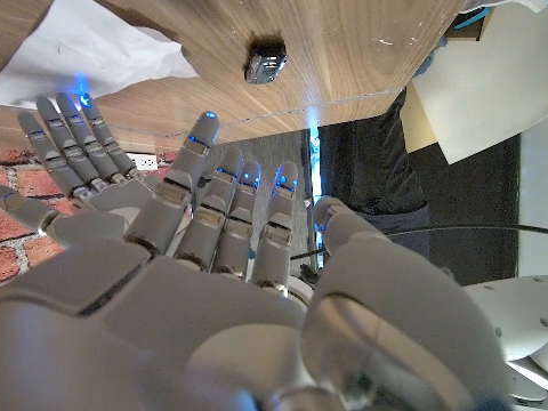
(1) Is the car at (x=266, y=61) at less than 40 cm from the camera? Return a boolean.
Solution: true
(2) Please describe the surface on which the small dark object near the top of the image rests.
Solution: It rests on a flat surface with a wood-grain finish.
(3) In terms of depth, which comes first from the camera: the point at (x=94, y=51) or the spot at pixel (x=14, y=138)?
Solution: point at (x=94, y=51)
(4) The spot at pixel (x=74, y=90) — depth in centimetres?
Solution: 25.1
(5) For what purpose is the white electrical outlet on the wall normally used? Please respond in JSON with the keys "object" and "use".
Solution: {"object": "electrical outlet", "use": "supplying electrical power to plugged-in devices"}
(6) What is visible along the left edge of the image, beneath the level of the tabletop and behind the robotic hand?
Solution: A red brick-patterned wall
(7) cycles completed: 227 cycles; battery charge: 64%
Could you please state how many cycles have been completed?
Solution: A total of 227 cycles have been completed.
